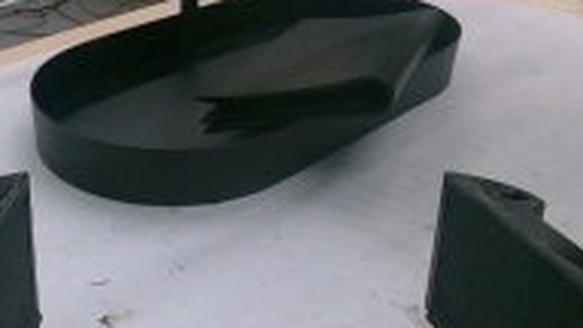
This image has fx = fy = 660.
The depth of point x=557, y=205 is 32.8 centimeters.
Point x=535, y=19 sits 56.9 centimeters from the camera.
Weighing point x=59, y=98 against point x=344, y=229 for camera distance, the nearer is point x=344, y=229.
Point x=116, y=13 has a depth from the camera of 248.8 centimeters.
In camera coordinates, point x=271, y=34 has a depth of 49.6 centimeters.
The camera is separated from point x=244, y=247 by 27.7 centimeters.
